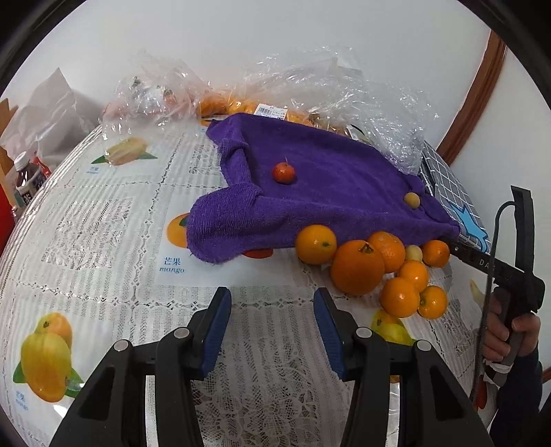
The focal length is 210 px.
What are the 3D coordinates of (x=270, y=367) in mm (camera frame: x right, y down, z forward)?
(-1, 73, 105)

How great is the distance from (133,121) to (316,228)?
0.273 m

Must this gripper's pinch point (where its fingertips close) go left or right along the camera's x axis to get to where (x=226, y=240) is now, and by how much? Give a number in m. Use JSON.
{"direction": "left", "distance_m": 0.031}

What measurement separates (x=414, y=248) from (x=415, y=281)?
0.057m

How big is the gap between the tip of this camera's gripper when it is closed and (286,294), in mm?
14

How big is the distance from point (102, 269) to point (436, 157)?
2.239ft

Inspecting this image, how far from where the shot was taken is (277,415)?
0.276ft

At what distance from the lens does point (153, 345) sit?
0.068m

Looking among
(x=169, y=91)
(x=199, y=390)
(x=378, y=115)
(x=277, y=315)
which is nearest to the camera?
(x=199, y=390)

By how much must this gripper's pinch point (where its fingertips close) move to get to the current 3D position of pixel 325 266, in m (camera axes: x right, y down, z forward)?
(0.043, -0.012, 0.035)

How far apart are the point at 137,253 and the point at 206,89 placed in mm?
323

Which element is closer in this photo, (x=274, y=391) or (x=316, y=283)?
(x=274, y=391)

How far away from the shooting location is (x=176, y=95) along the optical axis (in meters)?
0.242

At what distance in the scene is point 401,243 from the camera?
6.73 inches

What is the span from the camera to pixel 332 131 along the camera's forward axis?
365 millimetres

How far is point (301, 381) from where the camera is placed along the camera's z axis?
10.1 cm

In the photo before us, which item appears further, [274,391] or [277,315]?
[277,315]

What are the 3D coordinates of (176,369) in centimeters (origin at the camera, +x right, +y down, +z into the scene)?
(-3.1, 4.3, 5.4)

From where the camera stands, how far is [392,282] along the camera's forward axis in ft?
0.484

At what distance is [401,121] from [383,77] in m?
0.177

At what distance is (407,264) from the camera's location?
0.540 ft

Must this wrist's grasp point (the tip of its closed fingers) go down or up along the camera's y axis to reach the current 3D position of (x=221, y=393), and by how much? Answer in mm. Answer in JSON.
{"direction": "down", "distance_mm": 46}

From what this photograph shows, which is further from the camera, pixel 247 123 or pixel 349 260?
pixel 247 123

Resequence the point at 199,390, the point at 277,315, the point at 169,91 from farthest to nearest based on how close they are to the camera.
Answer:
the point at 169,91 → the point at 277,315 → the point at 199,390

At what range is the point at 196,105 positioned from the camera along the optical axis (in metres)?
0.277

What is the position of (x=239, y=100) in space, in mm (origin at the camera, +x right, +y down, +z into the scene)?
(-63, -262, 336)

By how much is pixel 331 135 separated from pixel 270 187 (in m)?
0.190
